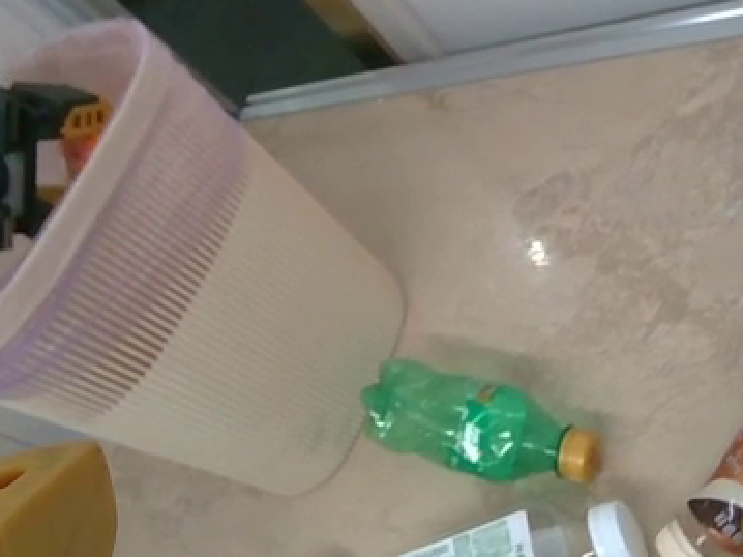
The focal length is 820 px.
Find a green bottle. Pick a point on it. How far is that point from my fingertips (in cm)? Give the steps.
Where the fingertips would meet: at (429, 479), depth ≈ 9.4 cm
Green bottle: at (485, 429), depth ≈ 50.4 cm
Ahead = object depth − fingertip depth = 50.4 − 9.4 = 41.0 cm
Right of the fingertips ≈ 3.8 cm
Down from the fingertips ≈ 11.7 cm
Straight-line distance = √(ahead² + right² + down²) = √(41.0² + 3.8² + 11.7²) = 42.8 cm
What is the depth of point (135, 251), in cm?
44.7
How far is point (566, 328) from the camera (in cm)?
57.3
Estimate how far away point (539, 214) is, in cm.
64.6
